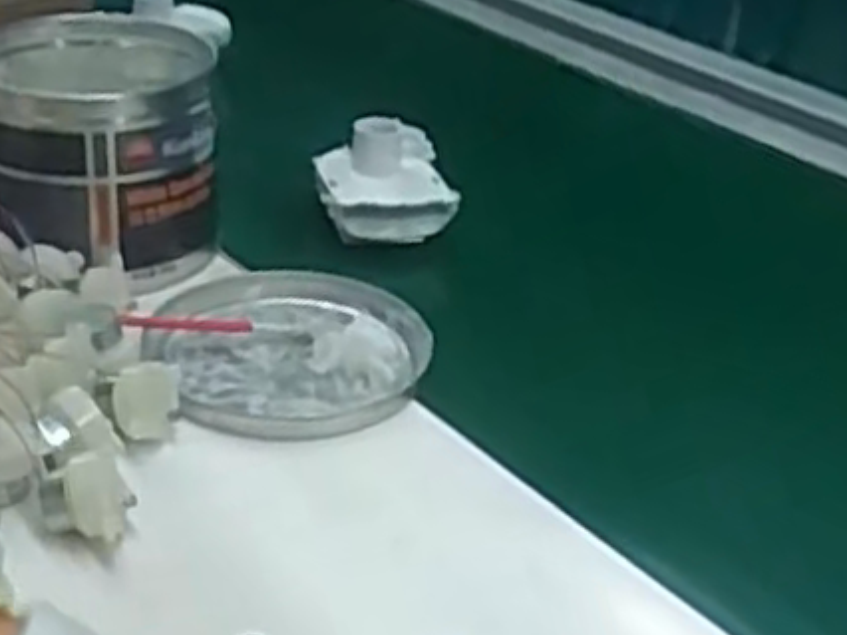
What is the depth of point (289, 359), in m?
0.589
